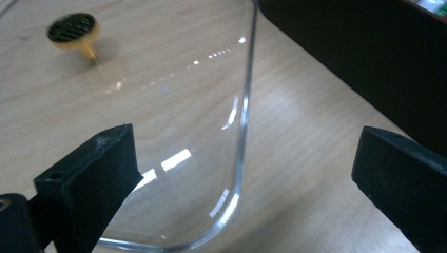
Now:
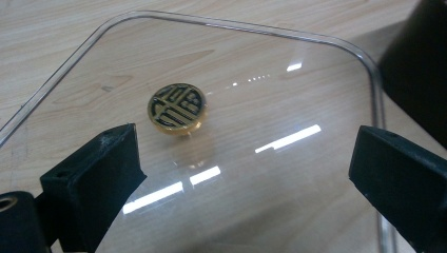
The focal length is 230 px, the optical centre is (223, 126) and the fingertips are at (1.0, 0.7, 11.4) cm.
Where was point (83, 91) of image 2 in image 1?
[4, 42]
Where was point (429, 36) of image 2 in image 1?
out of view
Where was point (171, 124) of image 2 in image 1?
[66, 40]
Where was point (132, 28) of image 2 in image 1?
out of view
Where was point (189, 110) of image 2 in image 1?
[82, 29]
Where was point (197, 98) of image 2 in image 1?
[90, 21]
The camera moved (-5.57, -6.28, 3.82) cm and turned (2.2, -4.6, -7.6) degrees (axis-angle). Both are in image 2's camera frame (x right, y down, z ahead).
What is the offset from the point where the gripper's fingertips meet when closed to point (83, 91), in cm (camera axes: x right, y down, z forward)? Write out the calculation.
In image 1: (4, 42)
Lens distortion: small
Without the rotation = (4, 42) rotated by (-2.2, 4.6, 7.6) degrees = (51, 32)
Shift in y = 32 − 91 = -59 px
Pixels from centre = 32 − 126 = -94 px
Depth = (focal length × move down − pixels from centre × move ahead) ÷ shift = (230 × (-6.28) − (-94) × 3.82) ÷ (-59) = (-1444.4 − (-359.08)) ÷ (-59) = -1085.32 ÷ (-59) = 18.4 cm
Right of the camera = (x − centre x) × depth ÷ focal length = (83 − 223) × 18.4 ÷ 230 = -11.2 cm
Down from the camera = (y − centre y) × depth ÷ focal length = (91 − 126) × 18.4 ÷ 230 = -2.8 cm
Offset = (right, down, depth) − fingertips = (-11.2, -2.8, 18.4) − (1.0, 0.7, 11.4) = (-12.2, -3.5, 7.0) cm
Would closing now pinch that exact spot? no
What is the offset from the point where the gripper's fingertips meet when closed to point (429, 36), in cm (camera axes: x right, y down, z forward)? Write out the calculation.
In image 1: out of view, so can't triangulate
Depth ≈ 13.3 cm
Right of the camera = (x − centre x) × depth ÷ focal length = (429 − 223) × 13.3 ÷ 230 = 11.9 cm
Down from the camera = (y − centre y) × depth ÷ focal length = (36 − 126) × 13.3 ÷ 230 = -5.2 cm
Offset = (right, down, depth) − fingertips = (11.9, -5.2, 13.3) − (1.0, 0.7, 11.4) = (10.9, -5.9, 1.9) cm
Would closing now pinch that exact spot? no
